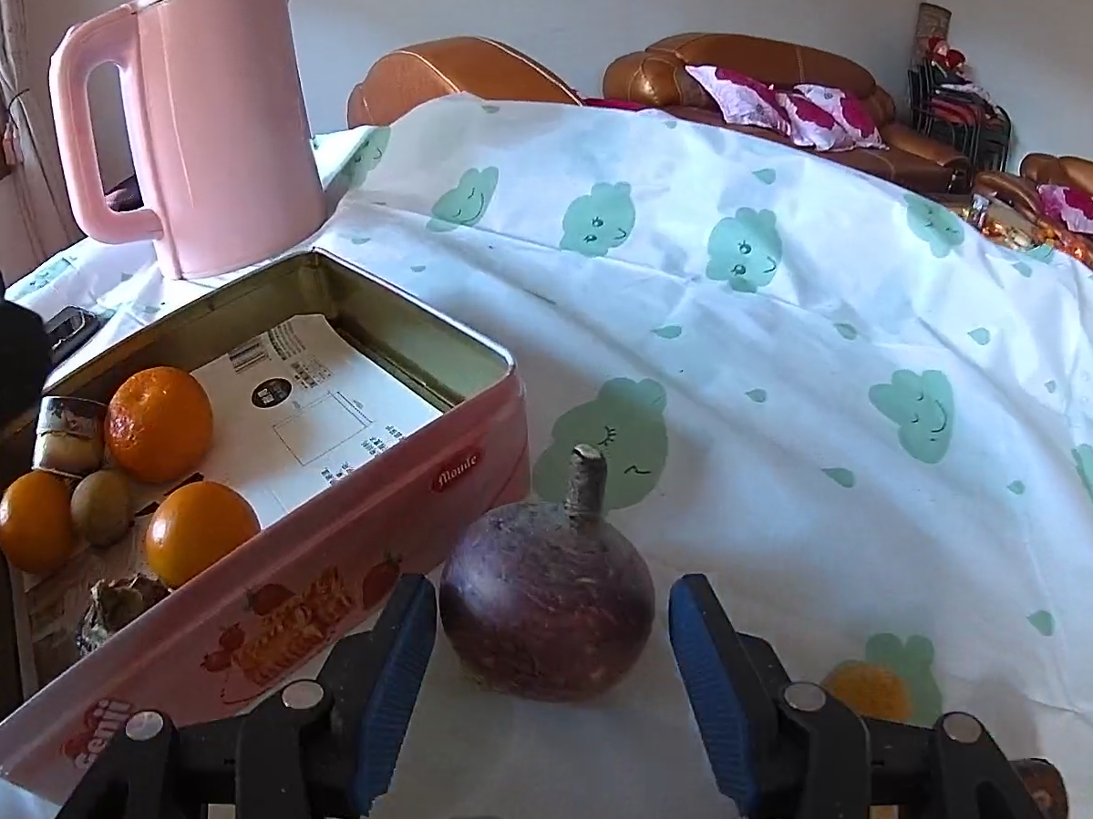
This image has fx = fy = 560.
**Determine the physical width of the whole purple mangosteen. [mm] Just the number.**
46

**Who's farther from the camera here, the cloud-print tablecloth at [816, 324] or the yellow fruit?**
cloud-print tablecloth

**Guess how far the pink tin box is from the lens. [mm] Just the number.**
126

**Please report the distance between the lens and the whole purple mangosteen. [mm] Just the number.**
109

